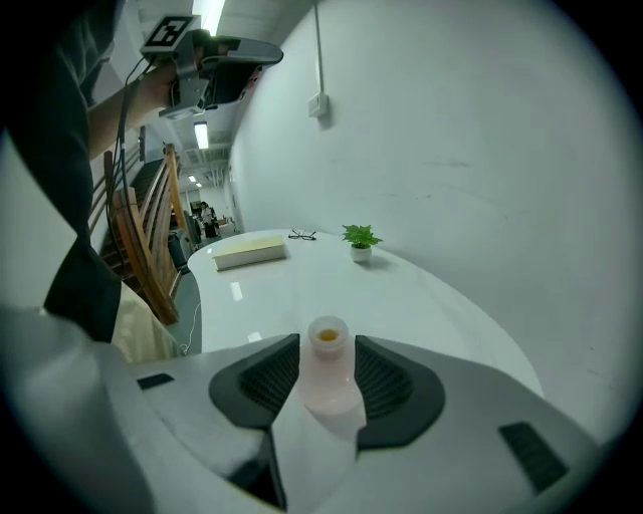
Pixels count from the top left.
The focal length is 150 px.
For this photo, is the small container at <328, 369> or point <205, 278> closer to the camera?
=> Looks like the small container at <328, 369>.
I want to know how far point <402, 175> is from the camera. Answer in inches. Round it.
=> 15 in from the camera.
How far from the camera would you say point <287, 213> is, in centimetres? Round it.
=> It's about 107 cm away.
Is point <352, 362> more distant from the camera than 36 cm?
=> No
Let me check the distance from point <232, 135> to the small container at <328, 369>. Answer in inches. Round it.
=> About 163 in.
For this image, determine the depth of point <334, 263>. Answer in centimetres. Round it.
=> Its depth is about 43 cm.
